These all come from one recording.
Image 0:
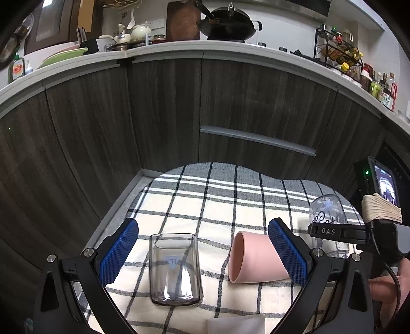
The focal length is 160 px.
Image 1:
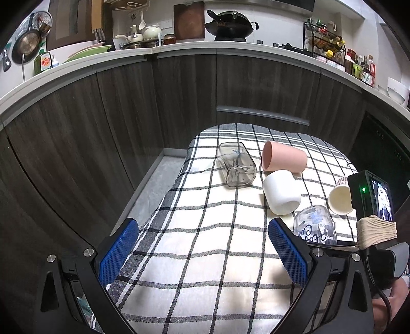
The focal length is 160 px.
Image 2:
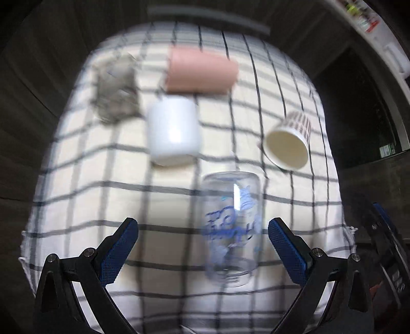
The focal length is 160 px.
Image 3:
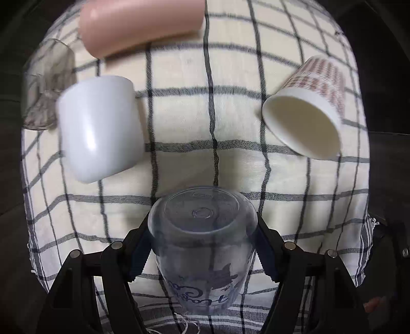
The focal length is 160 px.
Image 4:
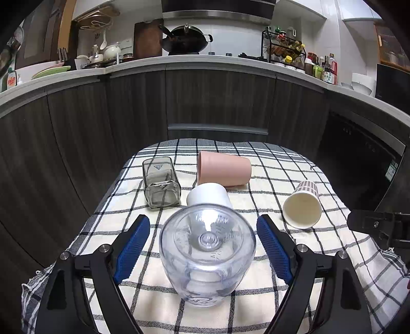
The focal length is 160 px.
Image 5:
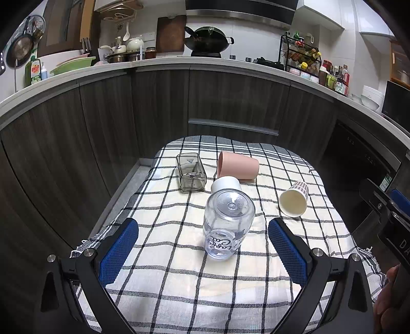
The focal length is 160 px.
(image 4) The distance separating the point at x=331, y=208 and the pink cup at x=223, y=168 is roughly 10.9 inches.
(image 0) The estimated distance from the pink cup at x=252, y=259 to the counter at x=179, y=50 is 27.6 inches.
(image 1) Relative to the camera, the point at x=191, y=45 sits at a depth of 24.1 inches.
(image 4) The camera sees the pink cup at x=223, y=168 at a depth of 11.7 inches.
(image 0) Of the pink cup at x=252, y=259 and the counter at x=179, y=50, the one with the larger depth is the counter.
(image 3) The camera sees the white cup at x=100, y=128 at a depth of 3.2 inches.
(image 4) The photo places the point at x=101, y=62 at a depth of 34.2 inches.
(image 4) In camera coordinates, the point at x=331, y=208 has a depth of 10.6 inches.
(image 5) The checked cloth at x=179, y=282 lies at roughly 8.3 inches from the camera.
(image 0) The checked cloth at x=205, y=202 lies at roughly 12.0 inches from the camera.
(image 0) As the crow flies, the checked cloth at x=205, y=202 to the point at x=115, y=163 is 24.0 inches.
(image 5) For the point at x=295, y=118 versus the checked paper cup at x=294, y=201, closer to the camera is the checked paper cup at x=294, y=201.
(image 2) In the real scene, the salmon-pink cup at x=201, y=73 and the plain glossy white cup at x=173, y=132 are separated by 4.1 inches, point to point.
